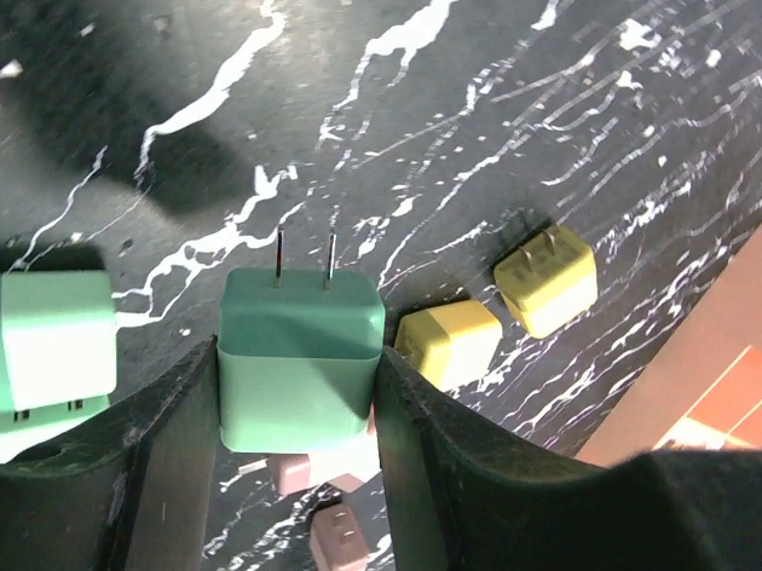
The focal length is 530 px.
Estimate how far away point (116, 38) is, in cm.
13.8
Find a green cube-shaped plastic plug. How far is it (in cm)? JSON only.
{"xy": [33, 329], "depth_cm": 15.6}
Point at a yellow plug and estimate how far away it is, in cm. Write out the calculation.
Position in the image: (546, 275)
Opposite edges: (509, 307), (592, 251)
Span in the image = √((592 − 509)² + (307 − 251)²) = 100 px
Actual span ≈ 4.5 cm
Distance from the camera = focal length × actual span / span in the image = 530 × 4.5 / 100 = 23.9 cm
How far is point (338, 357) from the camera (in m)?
0.13
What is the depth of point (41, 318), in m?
0.16
